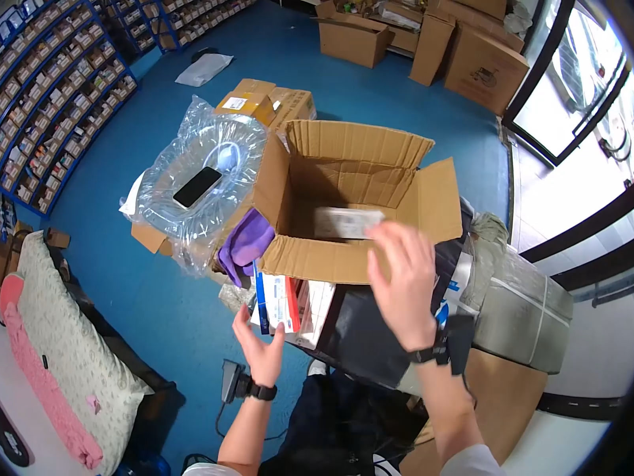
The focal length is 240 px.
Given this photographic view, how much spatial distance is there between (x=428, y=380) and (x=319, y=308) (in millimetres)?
294

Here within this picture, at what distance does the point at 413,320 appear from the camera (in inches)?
9.65

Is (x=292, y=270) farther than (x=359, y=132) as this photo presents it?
No

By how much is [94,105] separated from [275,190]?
9.093 feet

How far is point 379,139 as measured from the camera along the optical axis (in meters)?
0.41

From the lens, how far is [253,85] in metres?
1.19

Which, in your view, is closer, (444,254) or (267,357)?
(267,357)

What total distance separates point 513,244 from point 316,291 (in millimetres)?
1674

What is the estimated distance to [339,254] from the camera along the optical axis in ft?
1.28

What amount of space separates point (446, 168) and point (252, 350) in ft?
1.51

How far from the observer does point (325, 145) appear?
434 mm

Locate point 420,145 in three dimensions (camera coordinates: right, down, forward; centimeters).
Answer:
(19.2, -16.5, 39.3)

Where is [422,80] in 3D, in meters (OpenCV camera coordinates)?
(1.033, -1.437, 1.775)

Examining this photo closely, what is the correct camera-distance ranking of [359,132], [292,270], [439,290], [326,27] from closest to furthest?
[292,270], [359,132], [439,290], [326,27]

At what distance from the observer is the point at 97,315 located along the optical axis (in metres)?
1.04

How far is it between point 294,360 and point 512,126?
2.73 m

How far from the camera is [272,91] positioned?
3.764 feet

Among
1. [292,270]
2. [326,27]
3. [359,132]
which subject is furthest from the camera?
[326,27]

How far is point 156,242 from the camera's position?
0.78 meters

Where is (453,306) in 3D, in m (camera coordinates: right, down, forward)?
(0.375, 0.188, 0.573)

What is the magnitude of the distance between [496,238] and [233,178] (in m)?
0.79

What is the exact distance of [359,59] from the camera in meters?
1.80

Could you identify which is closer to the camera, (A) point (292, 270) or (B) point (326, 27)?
(A) point (292, 270)
